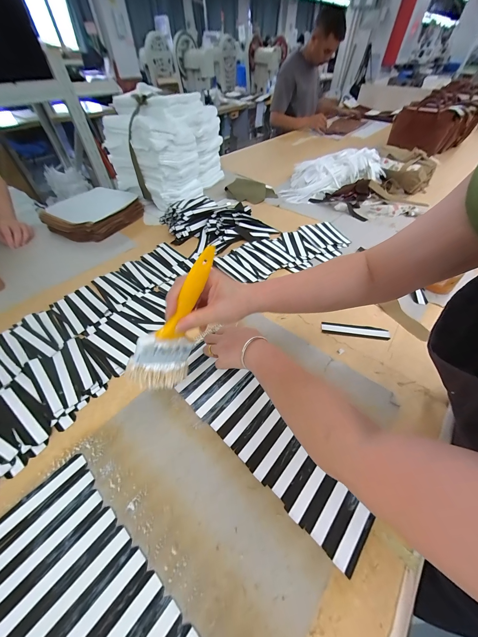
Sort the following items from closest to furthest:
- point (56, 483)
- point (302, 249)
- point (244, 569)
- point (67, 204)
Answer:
point (244, 569) < point (56, 483) < point (302, 249) < point (67, 204)

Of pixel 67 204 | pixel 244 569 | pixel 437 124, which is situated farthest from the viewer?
pixel 437 124

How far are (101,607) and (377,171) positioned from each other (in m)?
1.343

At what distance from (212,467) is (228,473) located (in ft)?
0.081

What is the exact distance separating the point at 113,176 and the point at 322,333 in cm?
186.9

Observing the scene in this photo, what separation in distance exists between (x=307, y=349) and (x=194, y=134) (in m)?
0.831

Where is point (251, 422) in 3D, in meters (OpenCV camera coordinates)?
(0.020, 0.175, 0.382)

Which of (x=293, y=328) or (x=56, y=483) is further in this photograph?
(x=293, y=328)

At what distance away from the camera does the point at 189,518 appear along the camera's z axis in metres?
0.305

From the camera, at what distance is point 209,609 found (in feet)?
0.834

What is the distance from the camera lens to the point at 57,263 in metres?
0.673

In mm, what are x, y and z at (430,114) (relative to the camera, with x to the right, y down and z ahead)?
(882, -942, 1048)

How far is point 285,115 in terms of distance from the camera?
1.587 metres

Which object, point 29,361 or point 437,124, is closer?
point 29,361

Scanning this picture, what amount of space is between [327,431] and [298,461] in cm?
16.5

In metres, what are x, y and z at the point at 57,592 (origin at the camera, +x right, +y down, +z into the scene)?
(-0.210, 0.317, 0.263)

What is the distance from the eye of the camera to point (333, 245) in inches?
27.60

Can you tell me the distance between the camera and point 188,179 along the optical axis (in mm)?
826

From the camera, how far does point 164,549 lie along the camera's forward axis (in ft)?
0.938

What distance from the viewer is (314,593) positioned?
0.854 ft

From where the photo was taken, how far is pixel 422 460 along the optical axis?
17.4cm

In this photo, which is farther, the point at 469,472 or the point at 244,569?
the point at 244,569

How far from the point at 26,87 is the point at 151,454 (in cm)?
179.1
